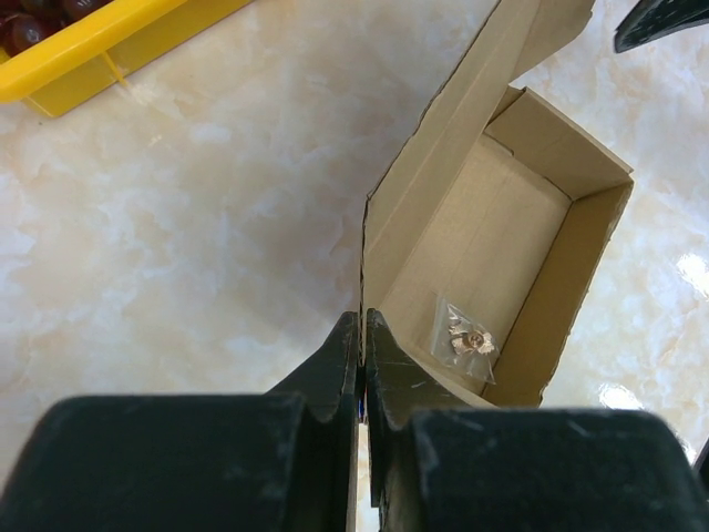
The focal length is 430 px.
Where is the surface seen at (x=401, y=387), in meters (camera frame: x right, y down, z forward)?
(0.008, 0.023, 0.082)

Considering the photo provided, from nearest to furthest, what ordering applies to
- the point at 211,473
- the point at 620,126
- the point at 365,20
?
the point at 211,473
the point at 365,20
the point at 620,126

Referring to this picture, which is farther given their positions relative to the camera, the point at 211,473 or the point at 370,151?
the point at 370,151

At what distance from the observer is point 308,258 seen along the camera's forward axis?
278mm

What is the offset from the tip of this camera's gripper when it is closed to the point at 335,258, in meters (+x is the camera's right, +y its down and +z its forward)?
(-0.017, -0.024, 0.132)

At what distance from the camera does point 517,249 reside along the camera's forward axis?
1.009ft

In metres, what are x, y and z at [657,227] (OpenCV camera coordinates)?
(0.231, -0.030, 0.333)

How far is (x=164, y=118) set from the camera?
0.271 metres

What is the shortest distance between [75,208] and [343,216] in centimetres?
16.1

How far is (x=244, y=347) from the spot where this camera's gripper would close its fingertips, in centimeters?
13.9

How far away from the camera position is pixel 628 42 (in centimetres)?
21.1

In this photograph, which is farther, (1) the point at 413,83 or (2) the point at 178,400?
(1) the point at 413,83

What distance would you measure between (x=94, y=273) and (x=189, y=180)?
7.8cm

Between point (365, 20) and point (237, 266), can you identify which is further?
point (365, 20)

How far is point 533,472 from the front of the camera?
3.0 centimetres

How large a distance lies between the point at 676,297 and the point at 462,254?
178 mm

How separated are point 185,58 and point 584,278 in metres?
0.287

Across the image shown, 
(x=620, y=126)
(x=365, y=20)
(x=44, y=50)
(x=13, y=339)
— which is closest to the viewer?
(x=44, y=50)

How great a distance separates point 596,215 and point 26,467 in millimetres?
316

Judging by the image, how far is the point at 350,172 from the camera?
0.290 m

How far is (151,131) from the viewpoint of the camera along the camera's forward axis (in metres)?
0.268

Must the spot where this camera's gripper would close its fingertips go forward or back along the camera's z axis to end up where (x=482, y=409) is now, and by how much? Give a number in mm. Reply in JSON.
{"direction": "back", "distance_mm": 115}

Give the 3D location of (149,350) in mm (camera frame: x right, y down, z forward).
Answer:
(-125, 49, 254)

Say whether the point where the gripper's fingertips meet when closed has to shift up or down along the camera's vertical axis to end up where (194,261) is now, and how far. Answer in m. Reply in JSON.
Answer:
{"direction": "up", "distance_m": 0.023}

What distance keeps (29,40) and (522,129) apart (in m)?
0.286

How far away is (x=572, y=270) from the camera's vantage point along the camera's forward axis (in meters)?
0.276

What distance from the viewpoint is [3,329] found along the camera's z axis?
0.240m
